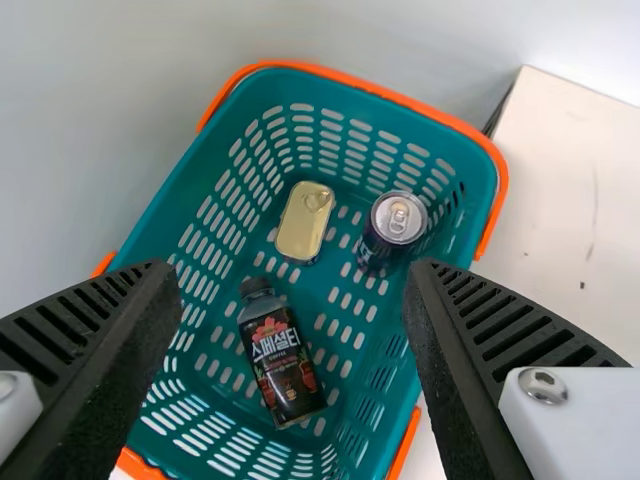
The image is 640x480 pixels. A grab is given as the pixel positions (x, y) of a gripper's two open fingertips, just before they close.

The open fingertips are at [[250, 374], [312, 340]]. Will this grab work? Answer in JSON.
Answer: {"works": true}

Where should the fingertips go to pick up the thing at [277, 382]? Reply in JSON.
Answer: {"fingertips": [[241, 361], [311, 330]]}

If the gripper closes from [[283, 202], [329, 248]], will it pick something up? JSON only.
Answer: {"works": false, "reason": "blocked"}

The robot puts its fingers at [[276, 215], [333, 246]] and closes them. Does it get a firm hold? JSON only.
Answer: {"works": true}

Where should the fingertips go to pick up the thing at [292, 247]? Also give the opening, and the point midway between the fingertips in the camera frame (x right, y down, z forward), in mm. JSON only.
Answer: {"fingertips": [[277, 220], [334, 235]], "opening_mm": 78, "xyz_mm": [-18, -8, 514]}

